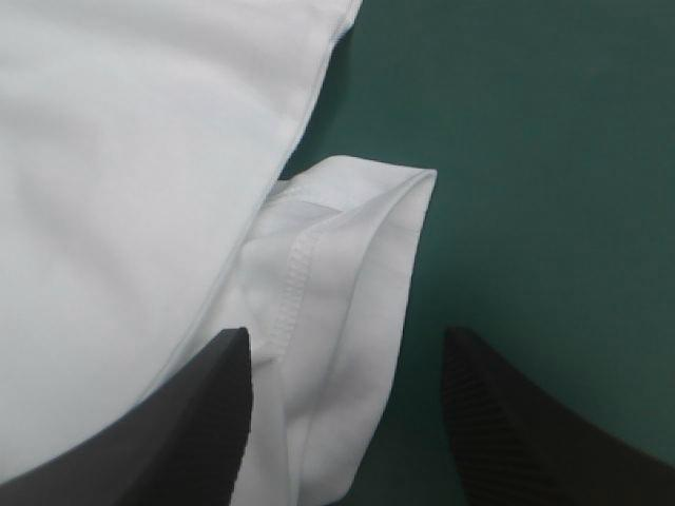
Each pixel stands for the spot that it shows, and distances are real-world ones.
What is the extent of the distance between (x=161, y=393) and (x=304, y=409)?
8.1 centimetres

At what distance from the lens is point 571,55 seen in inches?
6.88

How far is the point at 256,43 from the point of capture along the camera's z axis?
18.5 centimetres

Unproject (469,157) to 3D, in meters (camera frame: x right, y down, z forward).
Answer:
(0.045, -0.024, 0.176)

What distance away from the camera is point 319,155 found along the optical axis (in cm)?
18.6

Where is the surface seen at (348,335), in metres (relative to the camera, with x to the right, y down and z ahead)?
(0.004, 0.034, 0.166)

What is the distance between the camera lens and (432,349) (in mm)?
169

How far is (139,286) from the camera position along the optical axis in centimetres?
18.1

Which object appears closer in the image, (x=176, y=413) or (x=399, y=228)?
(x=176, y=413)

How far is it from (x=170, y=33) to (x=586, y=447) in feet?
0.604

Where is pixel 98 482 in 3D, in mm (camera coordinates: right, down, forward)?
(-29, 31, 64)

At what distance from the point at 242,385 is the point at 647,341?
12.2cm

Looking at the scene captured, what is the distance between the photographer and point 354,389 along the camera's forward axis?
164mm

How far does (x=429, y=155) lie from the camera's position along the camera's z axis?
17.8 cm

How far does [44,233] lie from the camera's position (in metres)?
0.189

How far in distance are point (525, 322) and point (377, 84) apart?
95mm

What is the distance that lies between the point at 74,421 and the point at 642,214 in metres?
0.197

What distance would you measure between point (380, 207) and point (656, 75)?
98mm

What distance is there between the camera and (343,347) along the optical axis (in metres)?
0.165

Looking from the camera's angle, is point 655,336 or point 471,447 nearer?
point 471,447

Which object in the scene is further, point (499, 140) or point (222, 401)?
point (499, 140)
